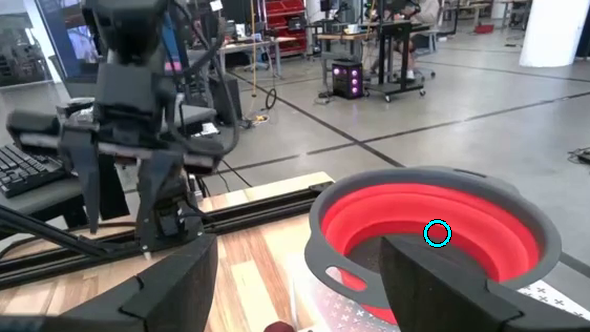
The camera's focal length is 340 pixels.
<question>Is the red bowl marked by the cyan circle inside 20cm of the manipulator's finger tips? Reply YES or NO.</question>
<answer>NO</answer>
